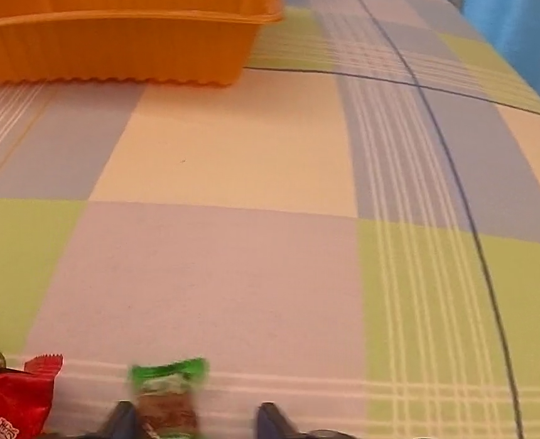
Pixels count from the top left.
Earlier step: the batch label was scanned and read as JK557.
What's the z-distance of point column 166, row 37 from the camera? (in millimeters) Just the number. 300
closer one? the green-wrapped candy at column 173, row 412 / point column 74, row 353 green-wrapped candy at column 173, row 412
Point column 186, row 8 vs point column 448, row 110: is the first one farther from the camera? (yes/no) Yes.
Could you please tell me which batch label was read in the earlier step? The batch label was read as JK557.
How far is point column 448, row 110 located from the green-wrapped candy at column 173, row 412? (in millimeters) Just the number. 319
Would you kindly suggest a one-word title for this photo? Tabletop
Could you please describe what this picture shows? A table covered with a pastel checked cloth has an orange container at the far side and small shiny wrapped items, one red and one green and brown, near the dark gripper tips at the bottom edge.
